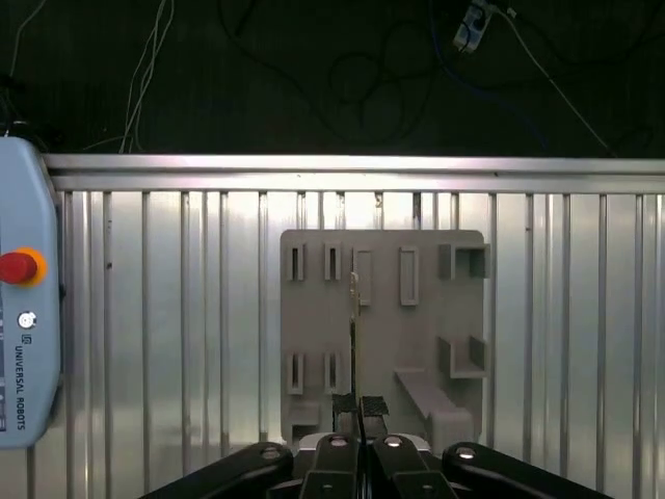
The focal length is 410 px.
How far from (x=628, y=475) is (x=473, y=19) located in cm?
125.4

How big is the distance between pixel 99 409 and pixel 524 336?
0.449 metres

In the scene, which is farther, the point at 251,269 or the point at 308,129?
the point at 308,129

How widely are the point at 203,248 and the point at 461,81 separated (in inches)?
44.48

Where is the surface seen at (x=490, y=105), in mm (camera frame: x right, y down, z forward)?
(497, -466, 1270)

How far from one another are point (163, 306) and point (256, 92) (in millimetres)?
993

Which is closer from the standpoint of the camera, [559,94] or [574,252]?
[574,252]

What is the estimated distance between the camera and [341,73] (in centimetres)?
125.2

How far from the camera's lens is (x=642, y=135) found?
1281 millimetres

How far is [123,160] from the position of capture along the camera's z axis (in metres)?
0.417

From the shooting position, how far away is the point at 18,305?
15.15 inches

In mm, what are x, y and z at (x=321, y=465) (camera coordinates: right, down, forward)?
(-2, 52, 102)

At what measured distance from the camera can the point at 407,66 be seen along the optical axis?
1258 mm

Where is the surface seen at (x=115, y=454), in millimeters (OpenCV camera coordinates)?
(-222, 206, 421)

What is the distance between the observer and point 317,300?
1.368ft

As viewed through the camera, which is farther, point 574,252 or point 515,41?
point 515,41

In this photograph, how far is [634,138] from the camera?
1281 mm

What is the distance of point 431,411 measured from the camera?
0.292m

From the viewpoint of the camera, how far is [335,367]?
406mm

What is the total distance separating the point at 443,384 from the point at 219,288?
0.249m

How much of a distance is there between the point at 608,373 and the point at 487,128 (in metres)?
1.005
